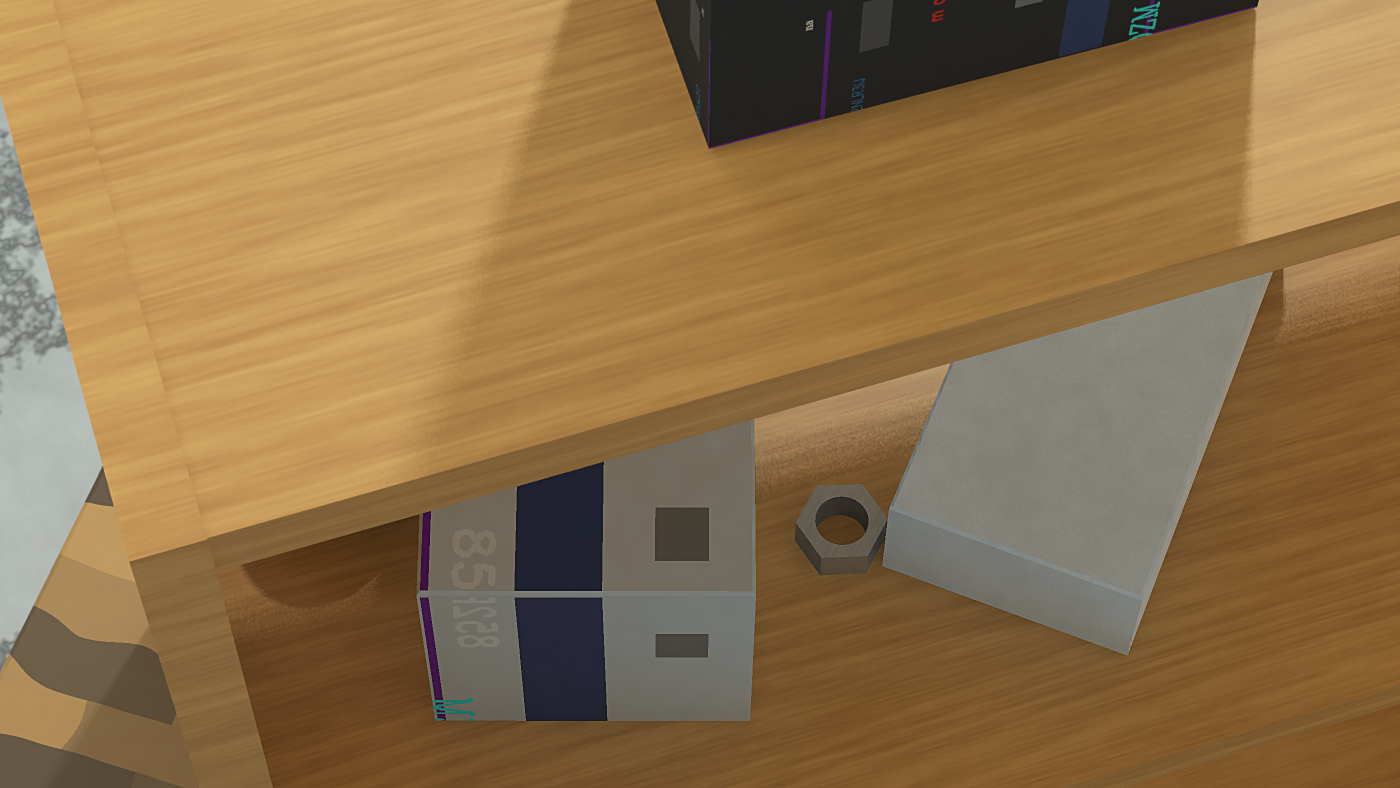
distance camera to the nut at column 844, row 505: 88.5 cm.
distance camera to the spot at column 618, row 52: 65.5 cm.
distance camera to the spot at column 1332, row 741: 113.2 cm.
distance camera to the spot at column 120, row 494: 61.3 cm.
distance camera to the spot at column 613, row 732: 86.3 cm.
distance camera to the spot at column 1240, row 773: 112.7 cm.
